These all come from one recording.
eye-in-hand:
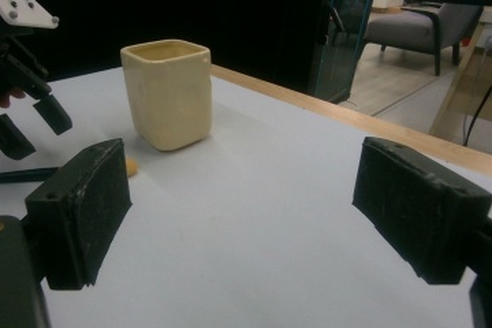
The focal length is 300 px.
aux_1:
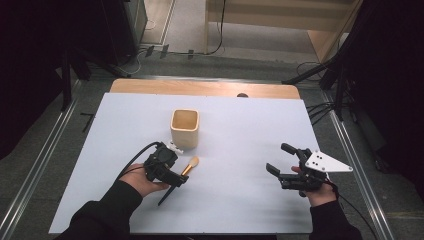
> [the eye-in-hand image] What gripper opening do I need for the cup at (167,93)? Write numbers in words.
ten centimetres
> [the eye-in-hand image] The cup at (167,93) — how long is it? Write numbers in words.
fourteen centimetres
